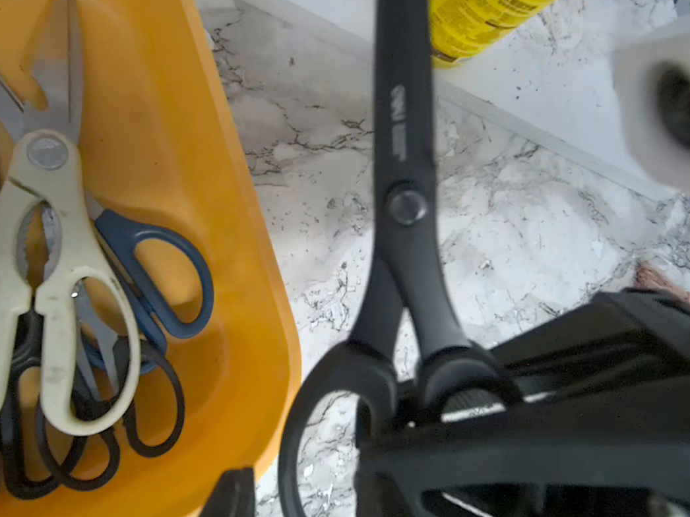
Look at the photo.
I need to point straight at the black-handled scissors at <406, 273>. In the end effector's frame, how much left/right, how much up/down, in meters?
Right: 0.024 meters, up: 0.034 meters
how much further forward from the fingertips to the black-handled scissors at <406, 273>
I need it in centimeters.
Approx. 2.8 centimeters
